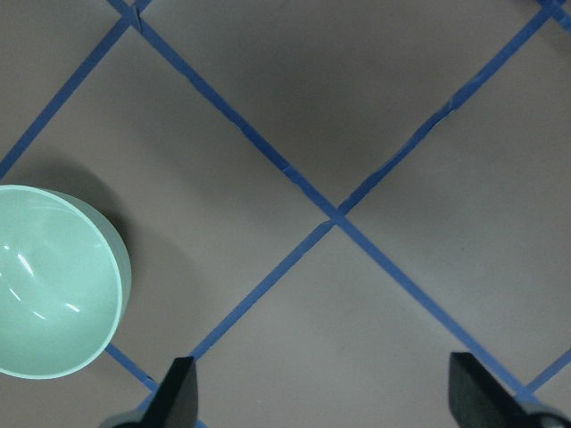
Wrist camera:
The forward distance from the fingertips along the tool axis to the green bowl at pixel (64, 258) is 20 centimetres.
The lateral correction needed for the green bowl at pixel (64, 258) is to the left.
